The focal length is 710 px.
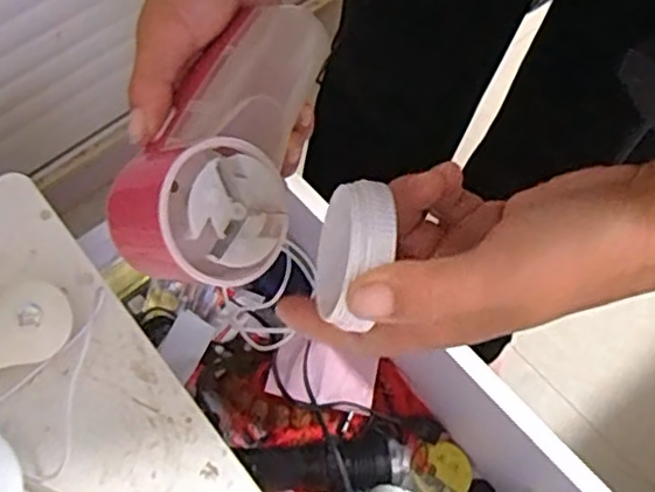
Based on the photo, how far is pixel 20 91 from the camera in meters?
0.784

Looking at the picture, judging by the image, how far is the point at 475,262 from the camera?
231mm

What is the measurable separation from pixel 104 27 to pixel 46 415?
0.513 metres

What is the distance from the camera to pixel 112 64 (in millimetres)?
847

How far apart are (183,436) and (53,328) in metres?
0.108

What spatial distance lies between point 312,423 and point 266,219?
352 mm

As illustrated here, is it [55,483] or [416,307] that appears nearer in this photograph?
[416,307]

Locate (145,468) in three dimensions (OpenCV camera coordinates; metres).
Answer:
(-0.114, 0.138, 0.439)

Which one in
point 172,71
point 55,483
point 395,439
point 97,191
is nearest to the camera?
point 172,71

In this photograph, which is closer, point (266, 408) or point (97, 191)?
point (266, 408)

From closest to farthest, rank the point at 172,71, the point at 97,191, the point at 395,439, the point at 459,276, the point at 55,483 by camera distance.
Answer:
the point at 459,276 < the point at 172,71 < the point at 55,483 < the point at 395,439 < the point at 97,191

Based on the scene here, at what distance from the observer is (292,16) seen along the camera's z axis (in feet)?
1.036

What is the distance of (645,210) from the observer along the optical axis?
9.44 inches

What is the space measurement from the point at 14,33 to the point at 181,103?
0.528 meters

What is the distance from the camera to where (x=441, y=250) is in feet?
0.987

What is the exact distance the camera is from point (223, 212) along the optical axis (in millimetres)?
262

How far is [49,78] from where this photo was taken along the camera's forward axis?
31.49 inches

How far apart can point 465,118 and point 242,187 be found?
0.469m

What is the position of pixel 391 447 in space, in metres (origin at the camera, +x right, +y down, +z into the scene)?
(0.050, 0.159, 0.578)

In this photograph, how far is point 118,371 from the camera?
462 mm

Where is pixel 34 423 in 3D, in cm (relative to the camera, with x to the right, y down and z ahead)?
(-18.9, 11.5, 44.5)

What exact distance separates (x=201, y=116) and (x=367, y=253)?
102 millimetres

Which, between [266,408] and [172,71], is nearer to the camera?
[172,71]
